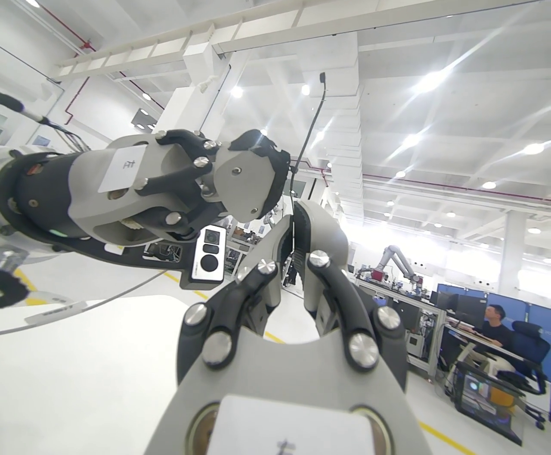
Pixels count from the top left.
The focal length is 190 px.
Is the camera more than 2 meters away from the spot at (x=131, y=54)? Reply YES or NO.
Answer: YES.
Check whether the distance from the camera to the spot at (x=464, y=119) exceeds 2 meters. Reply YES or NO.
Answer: YES.
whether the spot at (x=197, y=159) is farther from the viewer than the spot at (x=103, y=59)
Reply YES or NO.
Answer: NO.
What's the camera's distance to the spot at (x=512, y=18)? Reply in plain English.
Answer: Roughly 2.16 meters.
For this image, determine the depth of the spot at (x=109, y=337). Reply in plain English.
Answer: The spot at (x=109, y=337) sits about 0.44 meters away.
